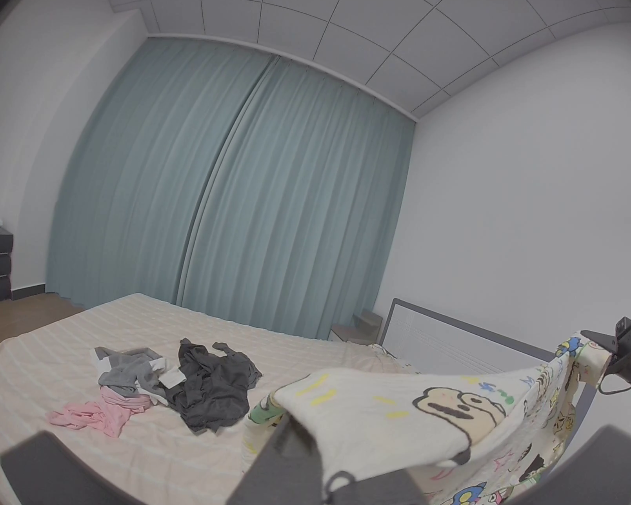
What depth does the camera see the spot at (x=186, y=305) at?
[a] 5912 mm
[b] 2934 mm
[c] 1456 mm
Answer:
c
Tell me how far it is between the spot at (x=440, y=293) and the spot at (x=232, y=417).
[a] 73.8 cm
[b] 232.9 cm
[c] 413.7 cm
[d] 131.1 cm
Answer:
d
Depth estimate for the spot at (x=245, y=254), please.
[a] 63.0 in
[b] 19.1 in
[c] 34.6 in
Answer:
a
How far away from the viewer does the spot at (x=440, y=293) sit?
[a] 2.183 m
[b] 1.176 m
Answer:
b
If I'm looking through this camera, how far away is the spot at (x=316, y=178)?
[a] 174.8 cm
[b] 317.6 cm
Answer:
a
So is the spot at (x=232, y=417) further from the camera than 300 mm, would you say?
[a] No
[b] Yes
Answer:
b
